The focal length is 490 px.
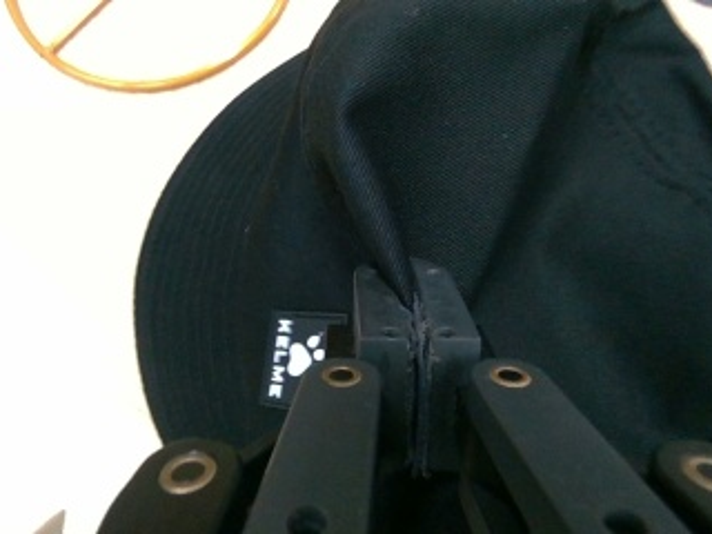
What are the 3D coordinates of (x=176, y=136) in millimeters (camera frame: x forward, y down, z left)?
(243, -65, 90)

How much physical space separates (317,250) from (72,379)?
0.162m

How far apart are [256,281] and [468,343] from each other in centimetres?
7.8

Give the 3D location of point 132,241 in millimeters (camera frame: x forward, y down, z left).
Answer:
(235, -12, 109)

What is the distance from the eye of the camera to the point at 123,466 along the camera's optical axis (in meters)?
0.219

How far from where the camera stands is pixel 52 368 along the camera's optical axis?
0.742 feet

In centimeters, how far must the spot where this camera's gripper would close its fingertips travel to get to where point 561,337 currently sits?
7.1

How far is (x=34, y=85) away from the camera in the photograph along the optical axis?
24.8cm

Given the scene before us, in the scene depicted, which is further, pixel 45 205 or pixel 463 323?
pixel 45 205

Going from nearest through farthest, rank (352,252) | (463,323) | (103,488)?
(463,323) → (352,252) → (103,488)

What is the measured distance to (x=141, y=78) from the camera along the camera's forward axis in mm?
247

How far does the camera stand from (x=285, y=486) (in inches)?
2.08

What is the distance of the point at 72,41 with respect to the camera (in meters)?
0.250

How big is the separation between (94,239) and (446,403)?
0.212m

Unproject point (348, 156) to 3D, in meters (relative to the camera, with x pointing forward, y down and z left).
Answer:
(0.103, -0.023, 0.002)

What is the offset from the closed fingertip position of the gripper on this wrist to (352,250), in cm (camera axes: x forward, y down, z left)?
(1.4, -1.1, 1.0)

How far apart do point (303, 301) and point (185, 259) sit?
0.144 ft

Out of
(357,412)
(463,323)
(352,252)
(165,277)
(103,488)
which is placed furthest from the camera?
(103,488)

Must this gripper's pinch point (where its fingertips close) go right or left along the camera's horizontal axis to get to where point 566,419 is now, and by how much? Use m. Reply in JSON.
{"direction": "right", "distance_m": 0.019}

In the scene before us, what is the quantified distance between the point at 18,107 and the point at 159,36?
80 mm

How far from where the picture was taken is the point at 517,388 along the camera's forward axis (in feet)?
0.235

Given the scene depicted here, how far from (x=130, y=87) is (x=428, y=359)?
232mm

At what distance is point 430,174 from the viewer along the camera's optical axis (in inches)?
5.04

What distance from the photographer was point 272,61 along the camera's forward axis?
9.76 inches

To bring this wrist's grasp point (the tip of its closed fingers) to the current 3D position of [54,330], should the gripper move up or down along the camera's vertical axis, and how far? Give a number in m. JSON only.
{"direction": "down", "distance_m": 0.024}

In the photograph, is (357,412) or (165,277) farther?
(165,277)

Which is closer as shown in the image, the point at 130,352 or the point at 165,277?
the point at 165,277
